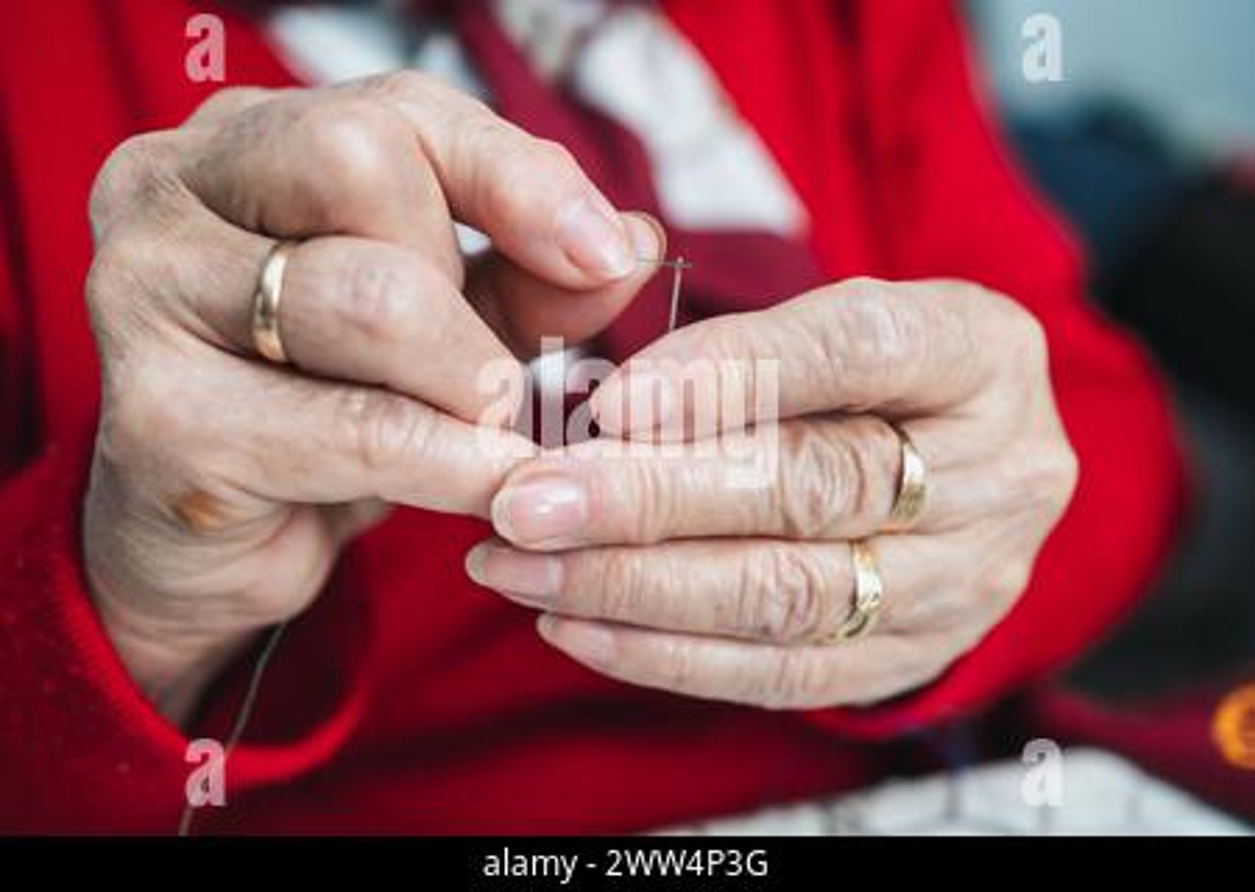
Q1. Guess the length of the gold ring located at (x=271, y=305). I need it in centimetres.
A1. Best guess, 1.9 cm.

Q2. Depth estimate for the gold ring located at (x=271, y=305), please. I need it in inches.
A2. Around 12.4 in.

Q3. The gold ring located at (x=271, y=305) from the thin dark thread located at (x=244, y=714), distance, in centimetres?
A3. Somewhere around 11.2 cm.

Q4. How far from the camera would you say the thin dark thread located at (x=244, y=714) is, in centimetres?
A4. I'd estimate 39.3 cm.

